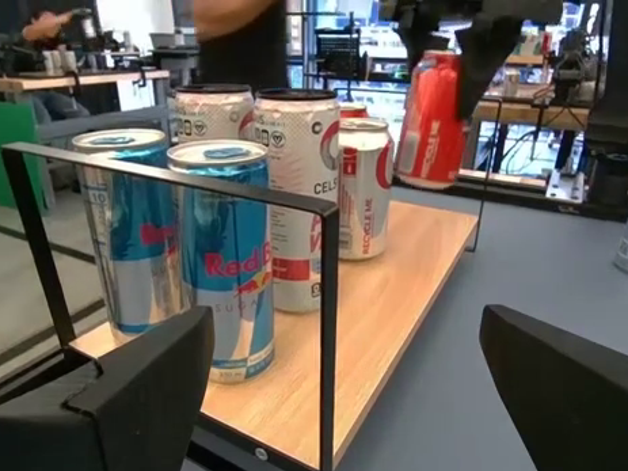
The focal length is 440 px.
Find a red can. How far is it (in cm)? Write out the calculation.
Location: (433, 137)
Edges: (424, 186), (447, 52)
Size in pixels = √((447 - 424)² + (186 - 52)²) = 136 px
Actual size ≈ 12.2 cm
Depth = focal length × actual size / size in pixels = 440 × 12.2 / 136 = 39.5 cm
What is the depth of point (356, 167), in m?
0.368
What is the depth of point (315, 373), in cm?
27.1
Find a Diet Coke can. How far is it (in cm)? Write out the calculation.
Location: (364, 136)
Edges: (366, 118), (366, 258)
Size in pixels = 258 - 118 = 140 px
Actual size ≈ 12.6 cm
Depth = focal length × actual size / size in pixels = 440 × 12.6 / 140 = 39.6 cm
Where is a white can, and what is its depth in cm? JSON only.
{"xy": [213, 106], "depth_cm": 29.7}
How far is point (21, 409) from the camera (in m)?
0.059
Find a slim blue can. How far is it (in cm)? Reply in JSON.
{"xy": [129, 201], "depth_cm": 24.7}
